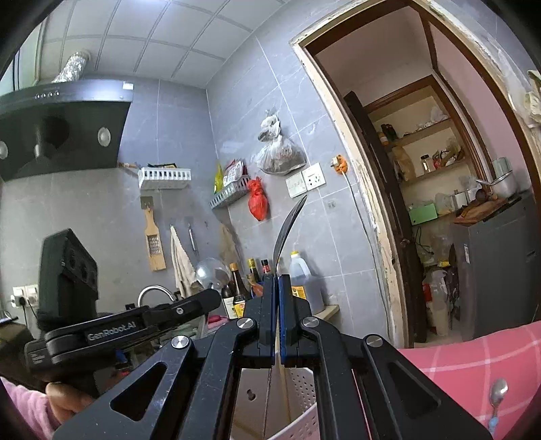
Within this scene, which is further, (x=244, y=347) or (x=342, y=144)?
(x=342, y=144)

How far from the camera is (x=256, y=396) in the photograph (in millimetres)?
182

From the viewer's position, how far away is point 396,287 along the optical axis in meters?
0.604

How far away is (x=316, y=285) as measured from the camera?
2.470ft

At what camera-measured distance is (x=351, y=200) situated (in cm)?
68.7

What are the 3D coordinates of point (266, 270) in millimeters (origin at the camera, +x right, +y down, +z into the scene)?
(-25, 193, 941)

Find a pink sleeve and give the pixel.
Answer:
(30, 406)

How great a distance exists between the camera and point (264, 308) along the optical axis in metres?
0.087

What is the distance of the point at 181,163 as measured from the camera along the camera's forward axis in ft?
3.422

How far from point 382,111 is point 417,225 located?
3.766 feet

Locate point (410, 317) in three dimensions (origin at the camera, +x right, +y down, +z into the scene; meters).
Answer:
(0.557, 0.357, 0.644)

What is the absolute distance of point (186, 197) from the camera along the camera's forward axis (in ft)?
3.349

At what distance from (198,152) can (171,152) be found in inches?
7.17

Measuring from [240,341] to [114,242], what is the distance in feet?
3.051

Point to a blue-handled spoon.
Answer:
(496, 395)

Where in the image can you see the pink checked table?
(473, 355)

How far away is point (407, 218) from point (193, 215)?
1.383 m

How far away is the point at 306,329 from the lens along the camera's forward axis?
73 millimetres

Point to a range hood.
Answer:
[57, 128]

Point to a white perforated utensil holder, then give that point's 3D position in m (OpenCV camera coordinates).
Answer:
(303, 382), at (0.036, 0.176, 0.188)

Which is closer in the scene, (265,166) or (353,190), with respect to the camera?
(353,190)

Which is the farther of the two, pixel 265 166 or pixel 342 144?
pixel 265 166
